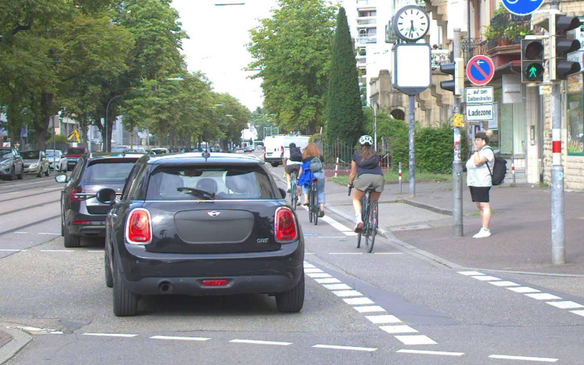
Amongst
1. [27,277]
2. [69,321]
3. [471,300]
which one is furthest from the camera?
[27,277]

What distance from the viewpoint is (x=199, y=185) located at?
1175 cm

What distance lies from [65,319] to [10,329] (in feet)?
2.73

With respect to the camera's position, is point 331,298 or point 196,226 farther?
point 331,298

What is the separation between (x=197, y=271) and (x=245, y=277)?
40 cm

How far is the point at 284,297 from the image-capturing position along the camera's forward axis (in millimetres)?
11722

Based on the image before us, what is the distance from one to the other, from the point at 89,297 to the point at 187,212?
2.68m

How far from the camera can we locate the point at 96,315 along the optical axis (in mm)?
12612

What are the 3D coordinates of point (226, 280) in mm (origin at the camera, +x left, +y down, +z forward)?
(542, 808, 11683)

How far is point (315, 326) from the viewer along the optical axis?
12.0 m

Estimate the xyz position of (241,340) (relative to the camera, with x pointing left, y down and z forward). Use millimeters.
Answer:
(392, 1226, 11018)

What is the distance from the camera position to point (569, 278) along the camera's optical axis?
16080 mm

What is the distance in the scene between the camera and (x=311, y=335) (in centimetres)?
1146

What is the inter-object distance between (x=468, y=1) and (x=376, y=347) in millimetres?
51878

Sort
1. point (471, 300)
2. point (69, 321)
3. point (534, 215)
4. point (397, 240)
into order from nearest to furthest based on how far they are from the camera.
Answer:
1. point (69, 321)
2. point (471, 300)
3. point (397, 240)
4. point (534, 215)

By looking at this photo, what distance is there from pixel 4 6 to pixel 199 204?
156 ft

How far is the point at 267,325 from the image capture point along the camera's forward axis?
1189cm

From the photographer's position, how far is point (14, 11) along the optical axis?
5953 centimetres

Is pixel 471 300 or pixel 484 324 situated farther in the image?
pixel 471 300

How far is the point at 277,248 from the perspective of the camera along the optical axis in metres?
11.9

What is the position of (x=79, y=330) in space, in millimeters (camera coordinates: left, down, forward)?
(1761, 1219, 11678)

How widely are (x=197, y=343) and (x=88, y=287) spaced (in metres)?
4.46

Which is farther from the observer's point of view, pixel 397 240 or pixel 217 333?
pixel 397 240
